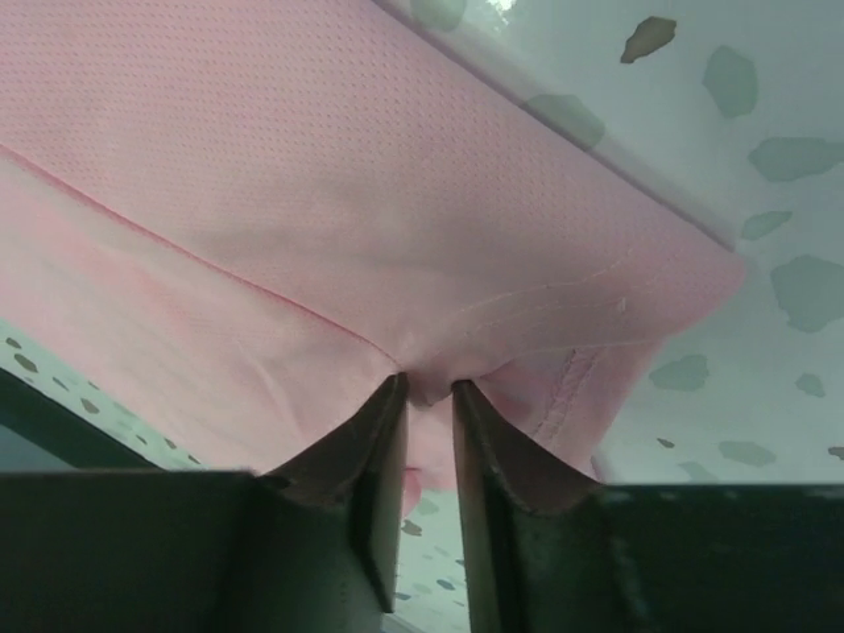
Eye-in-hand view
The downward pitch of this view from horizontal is 40°.
